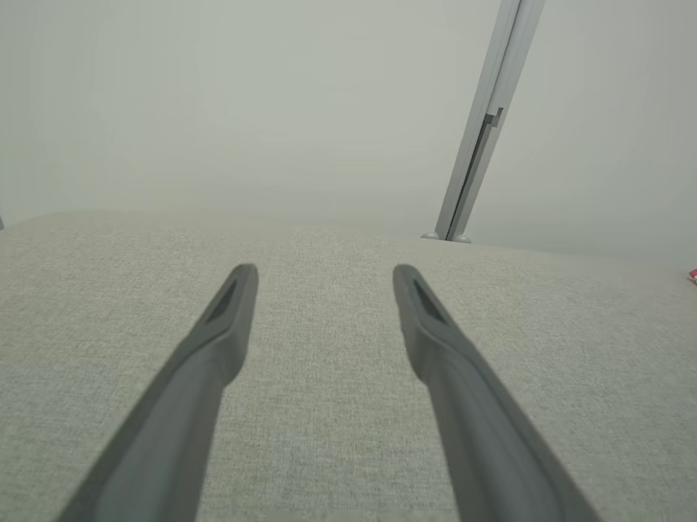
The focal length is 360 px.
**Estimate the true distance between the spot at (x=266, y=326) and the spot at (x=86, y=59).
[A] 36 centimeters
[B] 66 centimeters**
B

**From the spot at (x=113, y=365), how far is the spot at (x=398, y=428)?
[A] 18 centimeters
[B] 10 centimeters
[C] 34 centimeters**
A

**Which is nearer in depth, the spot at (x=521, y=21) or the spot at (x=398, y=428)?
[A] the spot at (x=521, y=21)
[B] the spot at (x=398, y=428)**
B

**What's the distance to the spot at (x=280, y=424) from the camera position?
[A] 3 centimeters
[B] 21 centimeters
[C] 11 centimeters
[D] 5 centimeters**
B

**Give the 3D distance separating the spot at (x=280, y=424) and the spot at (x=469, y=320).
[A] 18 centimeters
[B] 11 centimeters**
A

